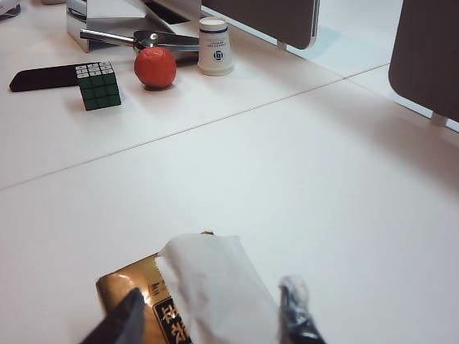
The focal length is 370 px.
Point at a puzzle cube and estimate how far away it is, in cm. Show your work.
Pixel: (100, 85)
Endpoints: (93, 63), (102, 108)
Span in the image = √((102 − 93)² + (108 − 63)²) = 46 px
Physical span ≈ 7.9 cm
Distance from the camera = focal length × physical span / span in the image = 370 × 7.9 / 46 = 63.5 cm
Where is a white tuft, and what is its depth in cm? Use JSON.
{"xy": [215, 284], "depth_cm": 26.2}
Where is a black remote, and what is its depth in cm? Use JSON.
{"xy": [44, 77], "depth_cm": 71.2}
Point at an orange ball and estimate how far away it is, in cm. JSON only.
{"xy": [155, 67], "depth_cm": 65.2}
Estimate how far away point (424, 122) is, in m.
0.584
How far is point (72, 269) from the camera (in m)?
0.360
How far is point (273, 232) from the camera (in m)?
0.397
